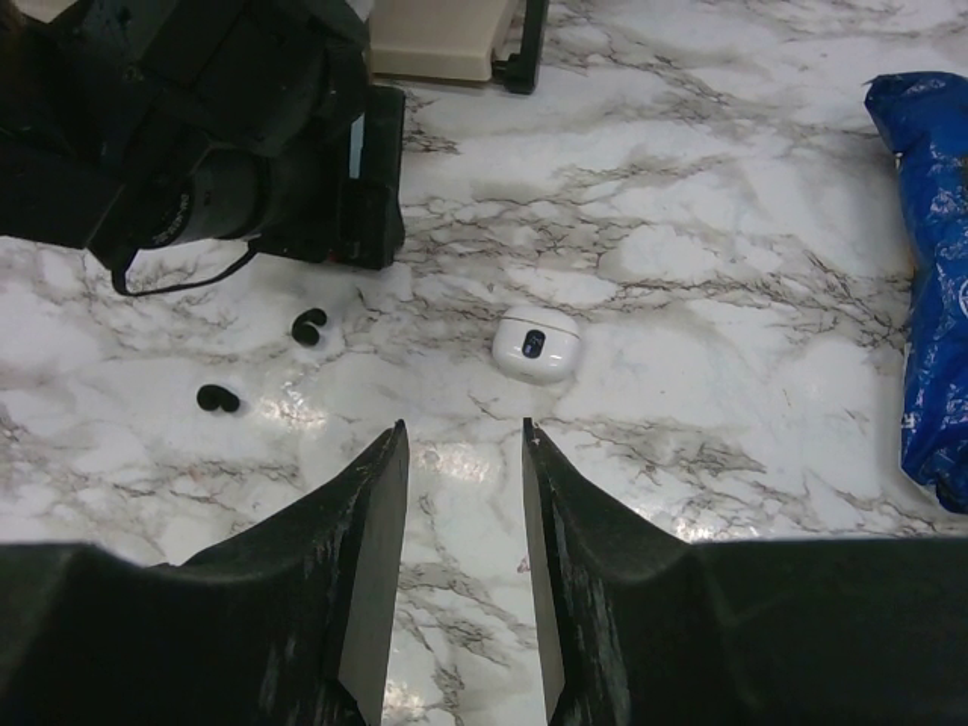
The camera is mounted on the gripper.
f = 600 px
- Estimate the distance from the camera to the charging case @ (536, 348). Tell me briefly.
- Estimated at 36.6 cm.
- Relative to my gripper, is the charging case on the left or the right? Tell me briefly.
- Confirmed: right.
